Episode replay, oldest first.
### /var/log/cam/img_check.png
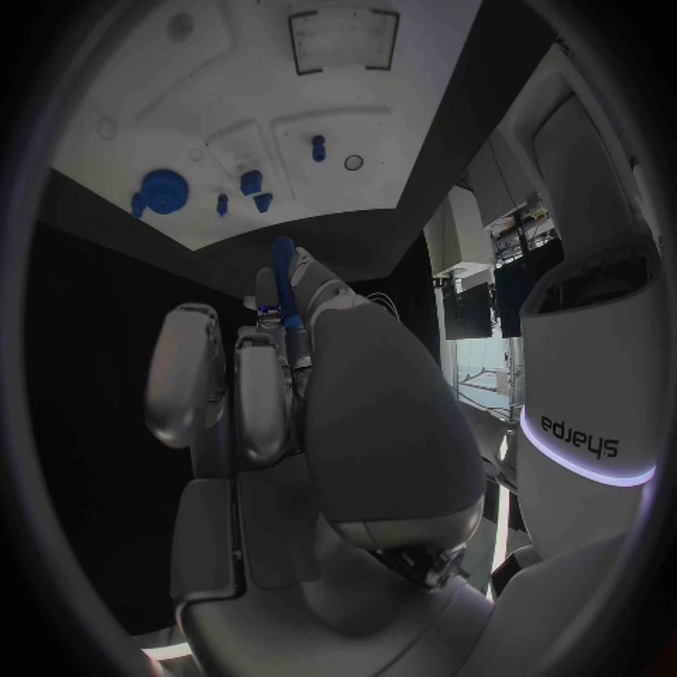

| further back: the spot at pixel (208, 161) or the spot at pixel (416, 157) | the spot at pixel (416, 157) |
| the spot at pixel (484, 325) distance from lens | 132 cm |
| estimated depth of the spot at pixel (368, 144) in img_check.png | 16 cm |
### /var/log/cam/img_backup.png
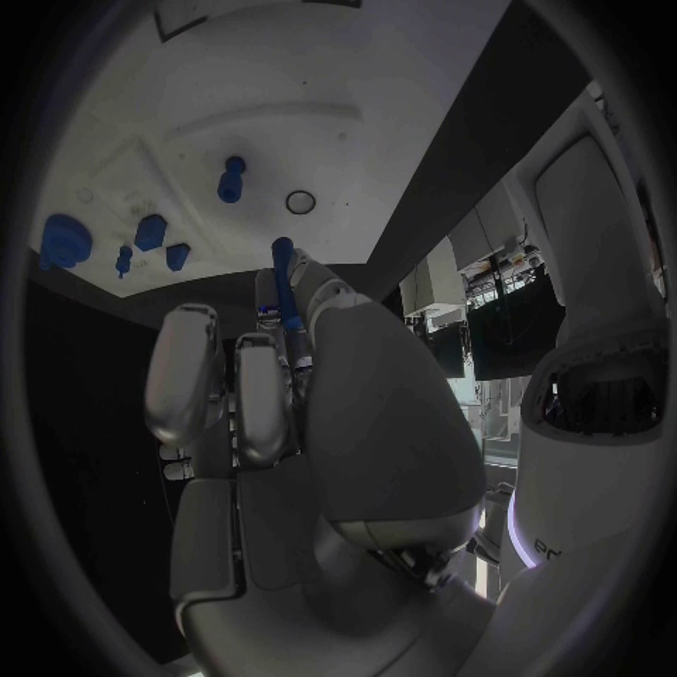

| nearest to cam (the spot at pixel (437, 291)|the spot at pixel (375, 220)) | the spot at pixel (375, 220) |
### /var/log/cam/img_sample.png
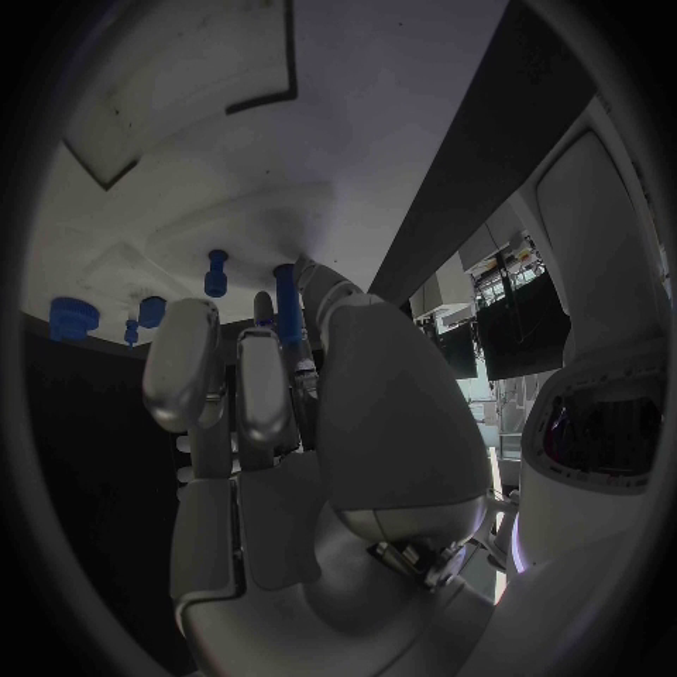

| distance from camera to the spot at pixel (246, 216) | 8 cm |
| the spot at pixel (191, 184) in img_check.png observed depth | 16 cm |
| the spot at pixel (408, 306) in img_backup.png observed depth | 171 cm |
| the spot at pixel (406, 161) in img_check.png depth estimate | 19 cm |
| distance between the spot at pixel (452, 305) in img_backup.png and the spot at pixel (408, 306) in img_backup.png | 41 cm |
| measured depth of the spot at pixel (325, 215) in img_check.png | 30 cm |
